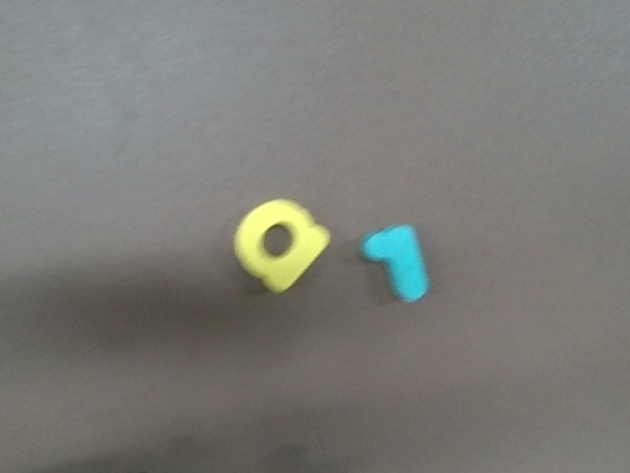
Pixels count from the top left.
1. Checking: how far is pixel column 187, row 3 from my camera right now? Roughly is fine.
Around 172 mm.
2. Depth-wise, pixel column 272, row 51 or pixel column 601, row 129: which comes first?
Pixel column 272, row 51 is the nearer one.
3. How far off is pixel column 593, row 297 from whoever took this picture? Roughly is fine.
Close to 218 mm.
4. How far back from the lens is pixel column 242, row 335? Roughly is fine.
It's roughly 184 mm from the lens.
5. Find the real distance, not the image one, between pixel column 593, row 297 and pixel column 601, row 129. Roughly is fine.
Looks like 60 mm.
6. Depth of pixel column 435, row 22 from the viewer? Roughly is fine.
193 mm or so.
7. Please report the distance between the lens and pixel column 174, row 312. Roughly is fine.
178 mm, roughly.
